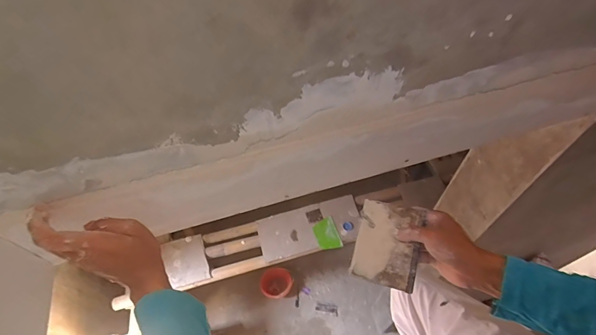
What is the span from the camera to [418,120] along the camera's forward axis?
0.498 m

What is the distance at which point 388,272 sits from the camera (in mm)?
496

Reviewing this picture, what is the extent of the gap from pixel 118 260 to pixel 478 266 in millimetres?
431

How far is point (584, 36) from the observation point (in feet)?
1.464

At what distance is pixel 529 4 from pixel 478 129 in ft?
0.756

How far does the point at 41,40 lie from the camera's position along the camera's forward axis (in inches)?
10.18

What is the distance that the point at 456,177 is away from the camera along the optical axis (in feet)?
4.081

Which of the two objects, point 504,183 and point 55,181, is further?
point 504,183

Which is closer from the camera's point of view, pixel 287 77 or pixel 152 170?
pixel 287 77

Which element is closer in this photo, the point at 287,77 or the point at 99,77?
the point at 99,77

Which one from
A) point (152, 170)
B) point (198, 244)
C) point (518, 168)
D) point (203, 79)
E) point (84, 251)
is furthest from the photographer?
point (198, 244)

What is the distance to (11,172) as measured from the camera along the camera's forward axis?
0.353 meters

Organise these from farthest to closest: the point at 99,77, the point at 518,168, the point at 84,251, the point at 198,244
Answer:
the point at 198,244
the point at 518,168
the point at 84,251
the point at 99,77

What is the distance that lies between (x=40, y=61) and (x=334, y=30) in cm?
24.9

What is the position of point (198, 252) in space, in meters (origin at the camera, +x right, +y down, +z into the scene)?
(-0.725, 0.621, 2.502)

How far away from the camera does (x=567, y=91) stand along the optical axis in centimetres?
55.7

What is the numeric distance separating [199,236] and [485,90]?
7.604 ft

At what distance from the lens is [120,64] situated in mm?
290

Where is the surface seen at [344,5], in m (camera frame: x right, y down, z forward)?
(0.042, -0.145, 0.306)

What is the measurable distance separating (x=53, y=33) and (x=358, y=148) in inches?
14.86

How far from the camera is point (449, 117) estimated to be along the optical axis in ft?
1.693

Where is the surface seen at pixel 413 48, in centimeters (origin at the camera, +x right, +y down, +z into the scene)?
(12.7, -13.0, 37.4)

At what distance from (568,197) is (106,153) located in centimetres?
146.8
